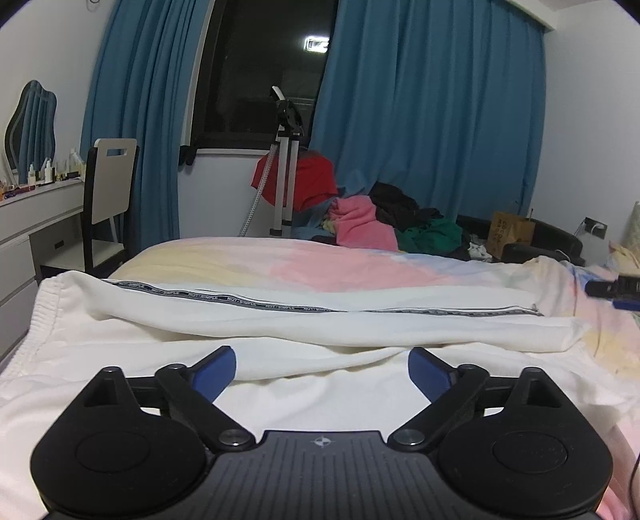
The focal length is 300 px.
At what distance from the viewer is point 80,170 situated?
1.159 m

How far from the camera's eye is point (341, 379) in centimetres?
32.9

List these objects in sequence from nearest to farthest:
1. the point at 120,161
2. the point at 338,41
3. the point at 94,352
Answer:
the point at 94,352 → the point at 120,161 → the point at 338,41

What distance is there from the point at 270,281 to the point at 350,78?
1450mm

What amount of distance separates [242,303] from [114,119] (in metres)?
1.908

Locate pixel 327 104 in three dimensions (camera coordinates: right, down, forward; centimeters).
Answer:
(2.8, -96.1, 145.4)

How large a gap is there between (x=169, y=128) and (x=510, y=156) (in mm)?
2151

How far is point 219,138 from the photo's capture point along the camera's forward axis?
1651mm

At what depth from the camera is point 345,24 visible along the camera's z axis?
4.117ft

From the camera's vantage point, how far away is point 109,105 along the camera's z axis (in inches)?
52.66

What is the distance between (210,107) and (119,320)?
1.766 meters

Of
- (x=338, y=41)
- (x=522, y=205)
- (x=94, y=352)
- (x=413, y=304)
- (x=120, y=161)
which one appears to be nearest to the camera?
(x=94, y=352)

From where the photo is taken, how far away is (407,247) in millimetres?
1304

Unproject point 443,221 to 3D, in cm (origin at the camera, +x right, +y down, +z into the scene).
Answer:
(59.7, -28.0, 137.0)

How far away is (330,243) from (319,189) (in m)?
0.269

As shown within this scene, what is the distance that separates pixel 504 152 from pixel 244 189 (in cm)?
168.5

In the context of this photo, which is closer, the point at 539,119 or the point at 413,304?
the point at 413,304

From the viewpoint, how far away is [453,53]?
4.251 feet

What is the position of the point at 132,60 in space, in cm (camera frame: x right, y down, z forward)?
(-123.4, -141.3, 125.1)

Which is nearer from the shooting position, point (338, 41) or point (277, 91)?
point (277, 91)

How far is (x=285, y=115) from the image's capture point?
103.1cm

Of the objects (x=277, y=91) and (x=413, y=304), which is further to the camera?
(x=277, y=91)

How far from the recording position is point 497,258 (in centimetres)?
146.5
